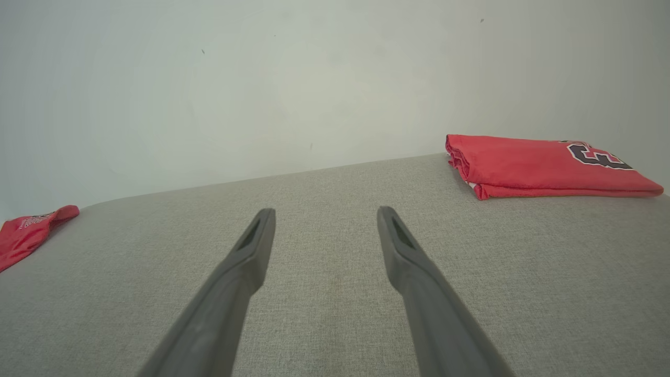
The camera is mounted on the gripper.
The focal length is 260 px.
[request] Please tell me whether the surface at [482, 138] or the folded garment at [551, 167] is farther from the camera.
[reply] The surface at [482, 138].
[request] Where along the depth axis is the surface at [440, 146], counting from the camera, in centimetres?
[reply] 60.0 cm.
[request] Please tell me the depth of the surface at [525, 299] as seen from the camera. (in centimetres)
[reply] 19.6 cm.
[request] Estimate the real-world distance between the folded garment at [551, 167] and the surface at [525, 299]. (in centimetres)
[reply] 19.8 cm.
